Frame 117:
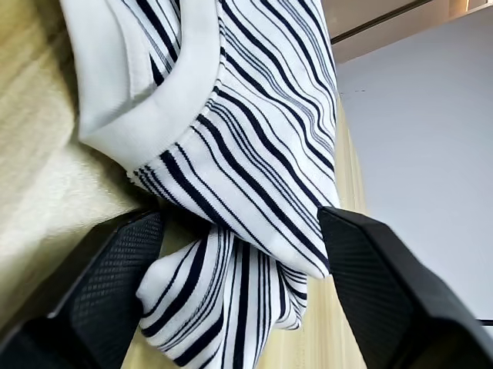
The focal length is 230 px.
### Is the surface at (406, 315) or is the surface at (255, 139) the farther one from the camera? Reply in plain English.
The surface at (255, 139), it's more distant.

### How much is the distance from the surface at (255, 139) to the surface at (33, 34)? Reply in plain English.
Roughly 87 millimeters.

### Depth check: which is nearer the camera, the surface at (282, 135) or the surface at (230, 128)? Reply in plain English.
The surface at (230, 128) is closer to the camera.

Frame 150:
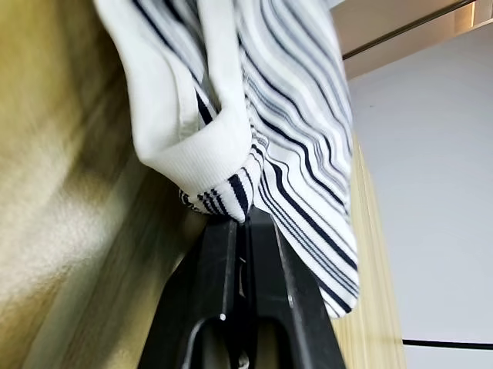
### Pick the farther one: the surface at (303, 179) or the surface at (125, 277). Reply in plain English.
the surface at (303, 179)

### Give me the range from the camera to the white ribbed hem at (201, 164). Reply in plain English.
Roughly 69 millimeters from the viewpoint.

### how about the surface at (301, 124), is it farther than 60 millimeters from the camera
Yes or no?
Yes

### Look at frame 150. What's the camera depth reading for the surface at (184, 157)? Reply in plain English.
The surface at (184, 157) sits about 68 millimeters away.

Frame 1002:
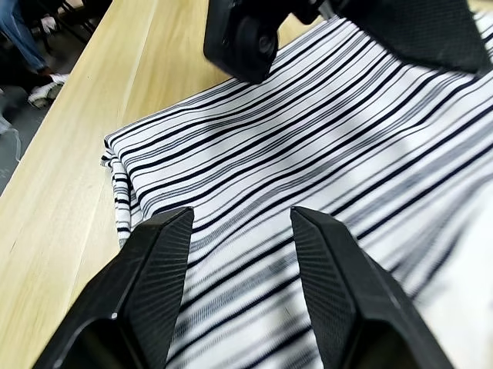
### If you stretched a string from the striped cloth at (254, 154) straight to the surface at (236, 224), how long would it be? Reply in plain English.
Somewhere around 58 millimeters.

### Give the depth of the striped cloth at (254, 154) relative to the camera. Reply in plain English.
Estimated at 170 millimeters.

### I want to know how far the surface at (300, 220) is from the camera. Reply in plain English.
That's 89 millimeters.

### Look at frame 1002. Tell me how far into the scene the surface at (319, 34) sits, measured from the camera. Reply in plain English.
Looks like 225 millimeters.

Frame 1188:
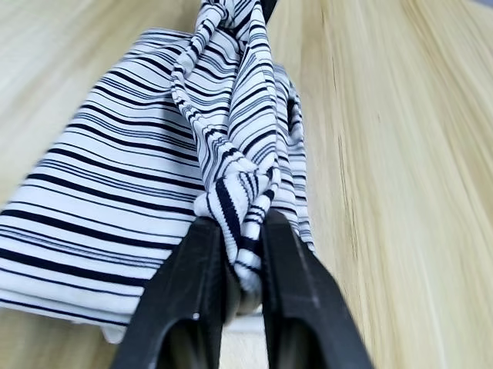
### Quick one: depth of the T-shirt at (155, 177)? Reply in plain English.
146 millimeters from the camera.

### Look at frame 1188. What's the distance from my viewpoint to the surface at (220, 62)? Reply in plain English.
Looks like 187 millimeters.

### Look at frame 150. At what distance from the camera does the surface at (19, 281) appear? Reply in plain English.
Roughly 60 millimeters.

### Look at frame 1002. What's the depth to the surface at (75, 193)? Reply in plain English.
187 millimeters, roughly.

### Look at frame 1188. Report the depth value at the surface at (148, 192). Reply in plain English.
About 141 millimeters from the camera.

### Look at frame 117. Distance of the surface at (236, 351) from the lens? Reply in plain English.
I'd say 99 millimeters.

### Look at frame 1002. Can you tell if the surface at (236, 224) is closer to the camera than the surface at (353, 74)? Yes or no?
Yes

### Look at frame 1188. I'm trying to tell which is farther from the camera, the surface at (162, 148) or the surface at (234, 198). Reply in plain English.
The surface at (162, 148) is the farther one.

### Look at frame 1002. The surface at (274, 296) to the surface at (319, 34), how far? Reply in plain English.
Somewhere around 241 millimeters.

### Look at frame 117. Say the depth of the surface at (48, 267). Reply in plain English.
68 millimeters.

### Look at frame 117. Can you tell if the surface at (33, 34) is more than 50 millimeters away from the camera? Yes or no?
Yes

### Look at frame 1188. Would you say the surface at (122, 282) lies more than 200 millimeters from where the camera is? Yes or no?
No

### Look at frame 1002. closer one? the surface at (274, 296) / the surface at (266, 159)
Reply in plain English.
The surface at (274, 296) is closer.

